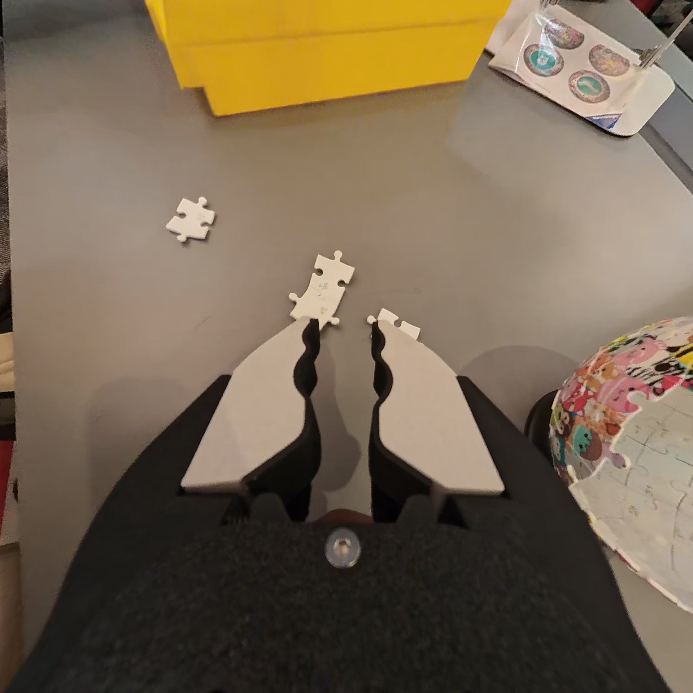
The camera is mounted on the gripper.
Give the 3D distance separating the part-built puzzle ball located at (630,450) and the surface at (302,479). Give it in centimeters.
12.6

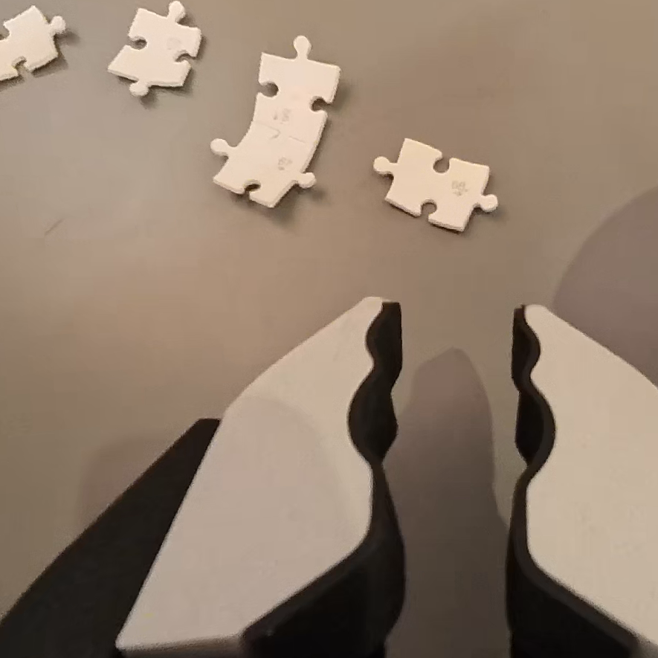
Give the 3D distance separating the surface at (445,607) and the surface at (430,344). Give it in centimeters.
7.6

